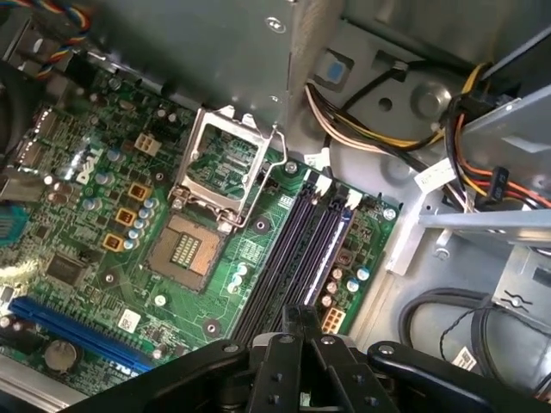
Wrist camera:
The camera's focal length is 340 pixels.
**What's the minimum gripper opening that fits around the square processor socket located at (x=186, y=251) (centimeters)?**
Roughly 3.9 centimeters.

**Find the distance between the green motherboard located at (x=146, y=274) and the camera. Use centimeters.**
Around 22.4 centimeters.

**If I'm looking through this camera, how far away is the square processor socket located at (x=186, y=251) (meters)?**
Around 0.224 meters.

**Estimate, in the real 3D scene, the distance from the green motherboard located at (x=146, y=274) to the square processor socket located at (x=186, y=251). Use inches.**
Roughly 1.2 inches in a straight line.

